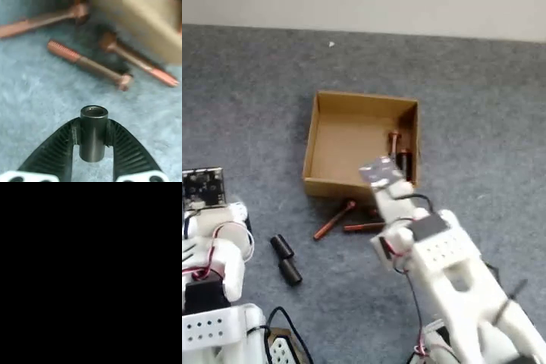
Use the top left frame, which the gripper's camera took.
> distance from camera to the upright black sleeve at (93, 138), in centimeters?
11.4 centimeters
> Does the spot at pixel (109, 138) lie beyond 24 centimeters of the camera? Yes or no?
no
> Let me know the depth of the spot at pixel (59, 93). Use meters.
0.151 meters
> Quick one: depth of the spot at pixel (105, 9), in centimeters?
12.8 centimeters
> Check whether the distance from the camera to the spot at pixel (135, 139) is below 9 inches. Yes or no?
yes
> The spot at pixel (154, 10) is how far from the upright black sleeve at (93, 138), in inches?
4.3 inches
